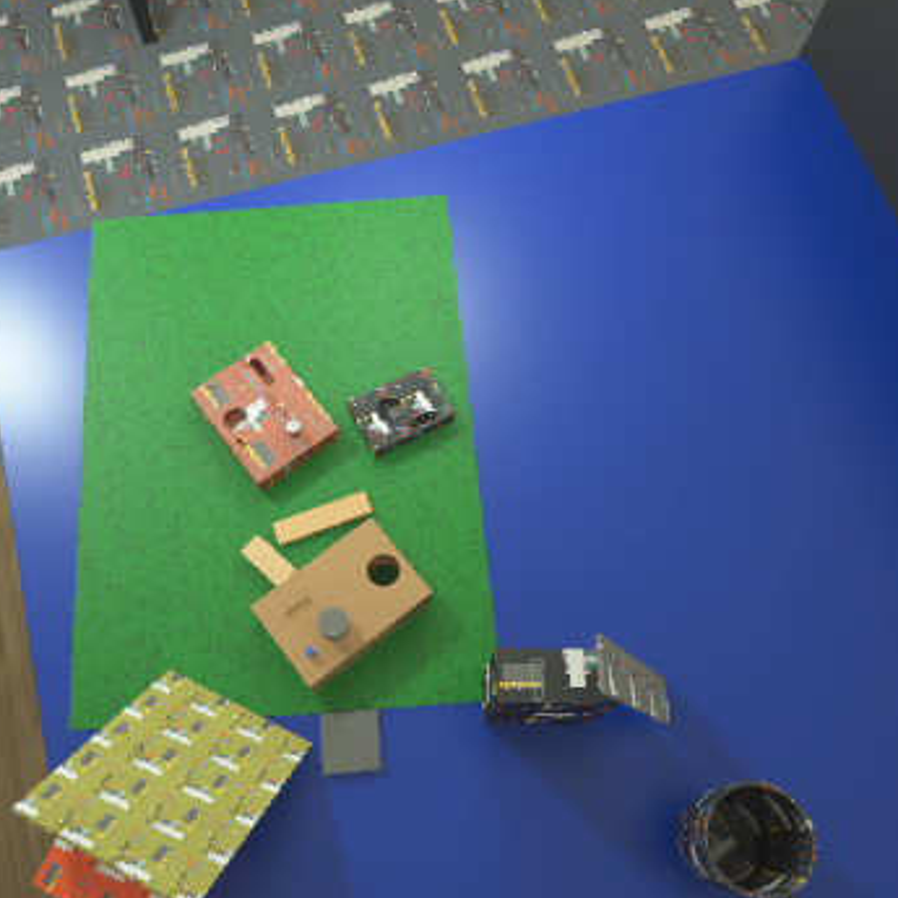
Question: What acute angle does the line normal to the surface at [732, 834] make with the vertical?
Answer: approx. 0°

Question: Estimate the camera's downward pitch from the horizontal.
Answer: approx. 67°

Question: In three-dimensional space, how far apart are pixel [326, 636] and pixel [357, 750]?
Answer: approx. 0.12 metres

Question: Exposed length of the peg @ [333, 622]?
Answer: approx. 0.02 metres

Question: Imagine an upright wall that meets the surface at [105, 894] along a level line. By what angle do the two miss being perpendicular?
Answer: approx. 0°

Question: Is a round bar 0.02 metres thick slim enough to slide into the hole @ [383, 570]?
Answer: yes

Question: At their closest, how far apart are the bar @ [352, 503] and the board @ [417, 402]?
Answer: approx. 0.04 metres

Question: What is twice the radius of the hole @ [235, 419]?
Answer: approx. 0.03 metres

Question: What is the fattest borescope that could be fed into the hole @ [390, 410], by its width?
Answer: approx. 0.03 metres

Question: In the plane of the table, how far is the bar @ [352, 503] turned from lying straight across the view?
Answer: approx. 22°

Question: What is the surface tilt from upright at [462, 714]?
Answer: approx. 88°

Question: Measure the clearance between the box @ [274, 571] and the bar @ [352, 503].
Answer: approx. 0.01 metres

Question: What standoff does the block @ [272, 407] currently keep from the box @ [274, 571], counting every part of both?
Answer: approx. 0.05 metres

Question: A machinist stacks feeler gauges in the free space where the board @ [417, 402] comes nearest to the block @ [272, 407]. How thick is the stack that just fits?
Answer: approx. 0.02 metres

